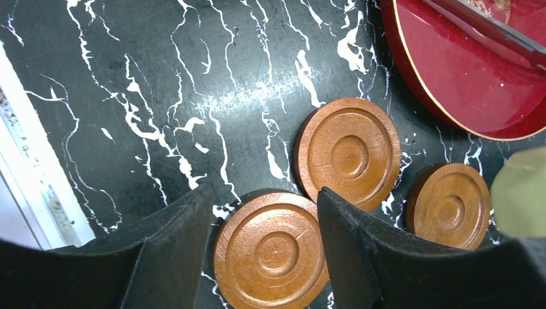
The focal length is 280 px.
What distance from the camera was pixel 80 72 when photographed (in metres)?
0.196

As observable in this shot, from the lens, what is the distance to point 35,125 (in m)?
0.191

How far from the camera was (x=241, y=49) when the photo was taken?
0.754 feet

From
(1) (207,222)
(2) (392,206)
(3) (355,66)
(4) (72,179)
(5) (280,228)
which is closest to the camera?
(1) (207,222)

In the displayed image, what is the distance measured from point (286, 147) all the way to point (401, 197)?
5.45 inches

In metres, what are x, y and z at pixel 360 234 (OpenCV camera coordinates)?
(0.028, 0.023, 0.083)

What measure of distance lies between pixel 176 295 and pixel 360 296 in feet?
0.194

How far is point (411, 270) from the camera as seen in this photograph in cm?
5.3

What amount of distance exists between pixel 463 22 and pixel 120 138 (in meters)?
0.348

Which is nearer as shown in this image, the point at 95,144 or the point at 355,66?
the point at 95,144

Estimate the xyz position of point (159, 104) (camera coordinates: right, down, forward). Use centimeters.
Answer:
(-8.3, -4.0, 21.3)

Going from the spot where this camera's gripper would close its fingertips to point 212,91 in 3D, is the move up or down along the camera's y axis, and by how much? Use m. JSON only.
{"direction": "up", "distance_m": 0.071}

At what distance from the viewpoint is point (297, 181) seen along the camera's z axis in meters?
0.249

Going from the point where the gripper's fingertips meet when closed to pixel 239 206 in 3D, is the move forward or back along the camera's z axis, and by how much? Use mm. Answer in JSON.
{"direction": "forward", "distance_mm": 82}

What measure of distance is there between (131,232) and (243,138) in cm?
15.6

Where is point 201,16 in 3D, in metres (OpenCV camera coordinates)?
(-0.053, -0.112, 0.219)

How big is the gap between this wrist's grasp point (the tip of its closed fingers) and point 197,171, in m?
0.093

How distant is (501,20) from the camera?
1.025 ft

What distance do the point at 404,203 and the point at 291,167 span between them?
13.4 centimetres

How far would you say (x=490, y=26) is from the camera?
280 mm

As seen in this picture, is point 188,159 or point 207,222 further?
point 188,159

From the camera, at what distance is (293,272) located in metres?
0.244

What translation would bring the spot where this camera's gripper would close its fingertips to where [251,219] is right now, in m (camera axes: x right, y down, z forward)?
(-0.011, 0.033, 0.079)

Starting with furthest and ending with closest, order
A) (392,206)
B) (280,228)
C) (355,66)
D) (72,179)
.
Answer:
(392,206), (355,66), (280,228), (72,179)

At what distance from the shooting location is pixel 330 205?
118 millimetres

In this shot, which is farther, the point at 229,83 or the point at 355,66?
the point at 355,66

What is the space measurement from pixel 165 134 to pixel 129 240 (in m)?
0.152
